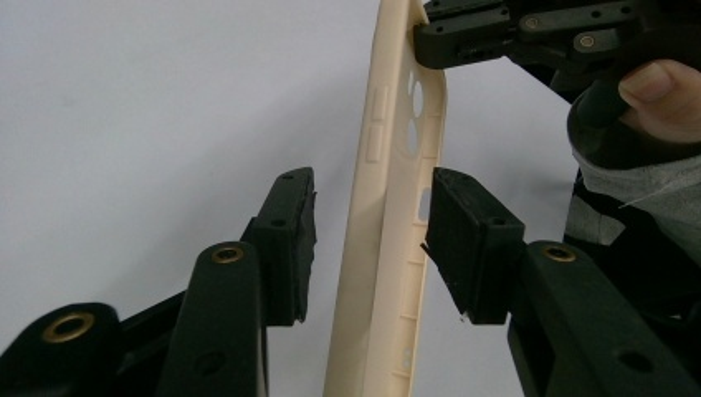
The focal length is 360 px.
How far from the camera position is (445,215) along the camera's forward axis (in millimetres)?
93

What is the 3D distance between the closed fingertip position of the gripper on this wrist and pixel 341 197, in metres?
0.153

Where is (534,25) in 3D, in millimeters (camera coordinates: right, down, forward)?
(74, -70, 143)

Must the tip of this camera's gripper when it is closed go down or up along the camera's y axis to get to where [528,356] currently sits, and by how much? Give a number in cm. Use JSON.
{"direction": "down", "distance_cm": 2.9}

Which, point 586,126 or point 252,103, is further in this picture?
point 252,103

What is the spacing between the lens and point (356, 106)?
316mm

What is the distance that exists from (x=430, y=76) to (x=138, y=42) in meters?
0.219

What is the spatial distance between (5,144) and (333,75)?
9.11 inches

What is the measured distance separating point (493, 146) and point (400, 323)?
10.22 inches

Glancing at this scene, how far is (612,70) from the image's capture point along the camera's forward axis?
0.140 m

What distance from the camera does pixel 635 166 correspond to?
0.728ft

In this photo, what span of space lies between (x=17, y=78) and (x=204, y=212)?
138 mm

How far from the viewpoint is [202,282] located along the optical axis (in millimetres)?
66

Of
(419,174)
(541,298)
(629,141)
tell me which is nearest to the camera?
(541,298)

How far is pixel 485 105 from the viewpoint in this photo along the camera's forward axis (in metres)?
0.397

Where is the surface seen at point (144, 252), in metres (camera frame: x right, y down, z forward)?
(-0.113, 0.029, 0.196)

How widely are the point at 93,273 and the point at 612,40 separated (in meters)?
0.254

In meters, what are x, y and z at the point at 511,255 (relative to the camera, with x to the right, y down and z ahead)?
(0.035, 0.012, 0.077)

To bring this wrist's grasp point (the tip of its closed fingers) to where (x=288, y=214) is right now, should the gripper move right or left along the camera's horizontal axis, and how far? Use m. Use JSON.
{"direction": "left", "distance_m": 0.024}

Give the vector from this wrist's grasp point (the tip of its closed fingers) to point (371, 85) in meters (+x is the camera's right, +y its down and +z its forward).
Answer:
(-0.003, -0.041, 0.012)

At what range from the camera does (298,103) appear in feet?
0.957

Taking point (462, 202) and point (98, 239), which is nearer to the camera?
point (462, 202)

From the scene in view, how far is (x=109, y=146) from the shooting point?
21.6 centimetres

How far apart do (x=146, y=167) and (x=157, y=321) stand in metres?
0.179

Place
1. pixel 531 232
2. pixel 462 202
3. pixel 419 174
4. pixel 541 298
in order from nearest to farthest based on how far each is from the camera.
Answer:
pixel 541 298 → pixel 462 202 → pixel 419 174 → pixel 531 232

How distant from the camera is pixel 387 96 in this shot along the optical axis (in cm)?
11.8
